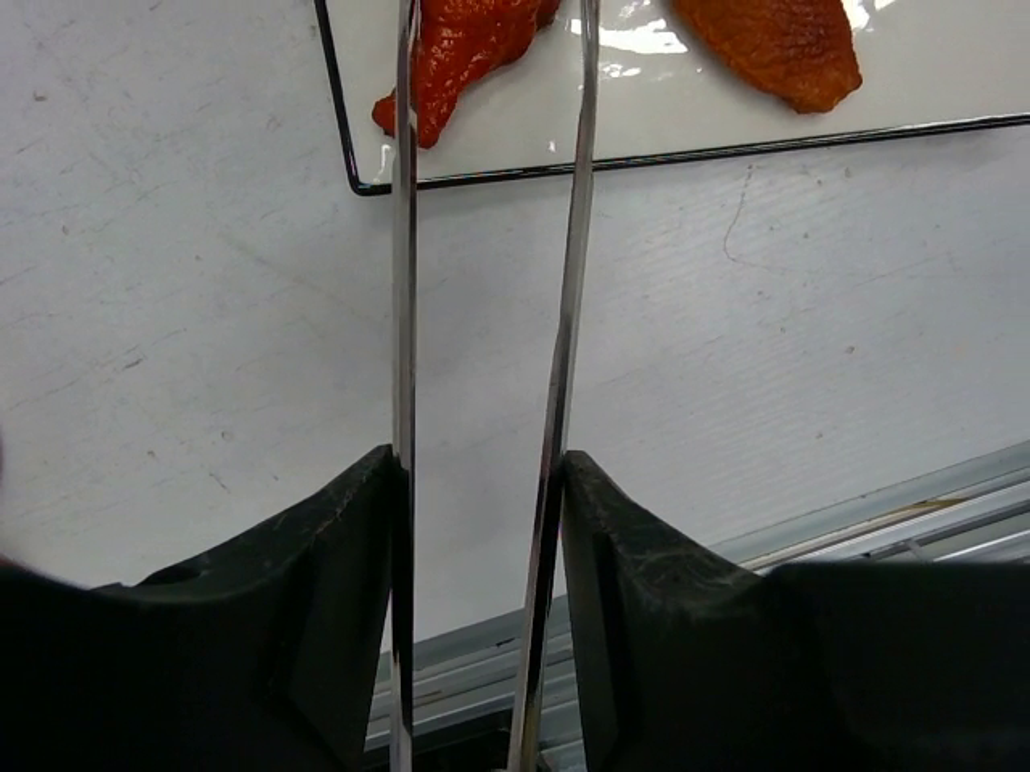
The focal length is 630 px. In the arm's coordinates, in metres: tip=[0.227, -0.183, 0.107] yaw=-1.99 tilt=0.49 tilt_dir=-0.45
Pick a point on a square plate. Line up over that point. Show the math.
Square plate: pixel (945, 63)
Where the gripper would land: (487, 336)
Offset right in the image ~ 0.138 m
Offset up in the image ~ 0.091 m
Image right, in the arm's axes = (cos(yaw), sin(yaw)) = (cos(-1.99), sin(-1.99)) = (-0.407, -0.913)
Image up, in the arm's axes = (-sin(yaw), cos(yaw)) = (0.913, -0.407)
Move = offset right * image right + offset up * image up = 0.138 * (-0.407, -0.913) + 0.091 * (0.913, -0.407) = (0.027, -0.163) m
New position = tip + move = (0.227, -0.183) + (0.027, -0.163) = (0.254, -0.346) m
Length of the move = sqrt(0.027**2 + (-0.163)**2) = 0.165 m
Already lined up (within 0.02 m)? 0.165 >= 0.02, so no
